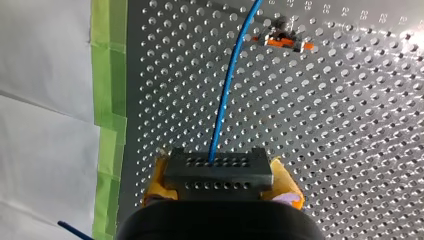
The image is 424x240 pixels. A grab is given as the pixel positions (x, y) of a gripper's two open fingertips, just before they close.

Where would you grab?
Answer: [[279, 58], [289, 16]]

